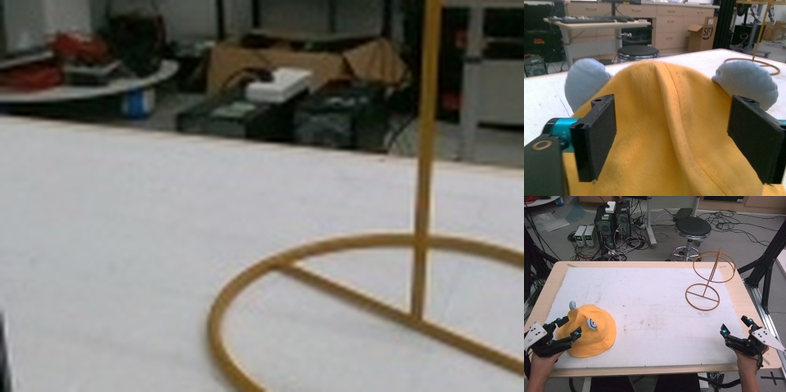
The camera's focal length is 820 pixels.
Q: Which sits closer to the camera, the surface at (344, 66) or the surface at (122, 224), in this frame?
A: surface at (122, 224)
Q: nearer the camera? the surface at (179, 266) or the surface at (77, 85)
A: surface at (179, 266)
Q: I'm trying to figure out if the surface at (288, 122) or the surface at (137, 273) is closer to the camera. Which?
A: surface at (137, 273)
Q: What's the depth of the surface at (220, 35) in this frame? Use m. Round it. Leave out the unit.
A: 3.3
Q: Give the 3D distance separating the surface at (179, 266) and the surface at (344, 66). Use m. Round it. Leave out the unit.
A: 2.4
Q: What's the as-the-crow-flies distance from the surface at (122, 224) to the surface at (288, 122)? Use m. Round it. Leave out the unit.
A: 1.4
